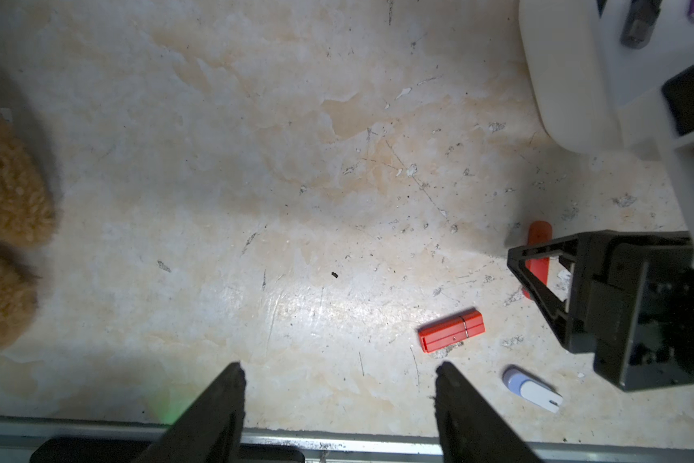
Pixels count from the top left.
(1) How far is the red flash drive located at (464, 325) from where the fingertips are?
a: 0.167 metres
b: 0.110 metres
Solution: a
